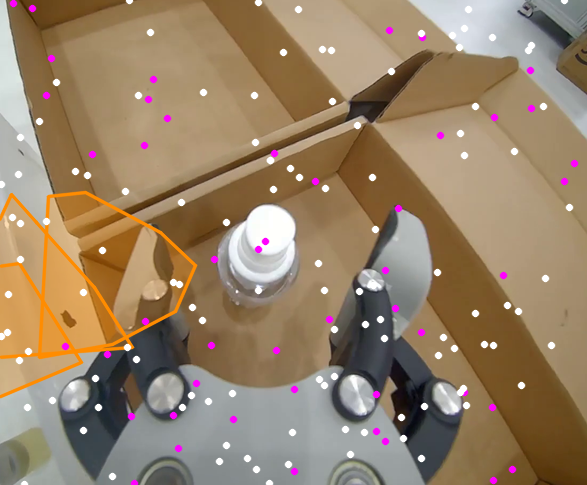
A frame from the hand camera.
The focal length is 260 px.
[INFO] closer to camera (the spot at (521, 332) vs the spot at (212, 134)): The spot at (521, 332)
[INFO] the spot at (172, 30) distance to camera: 259 millimeters
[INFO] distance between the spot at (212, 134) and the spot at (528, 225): 290 millimeters
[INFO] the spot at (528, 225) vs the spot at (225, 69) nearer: The spot at (528, 225)
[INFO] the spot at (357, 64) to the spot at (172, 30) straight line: 221 millimeters
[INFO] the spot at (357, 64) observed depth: 226 millimeters
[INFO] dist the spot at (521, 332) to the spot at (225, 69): 343 millimeters
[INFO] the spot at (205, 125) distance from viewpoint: 234 millimeters
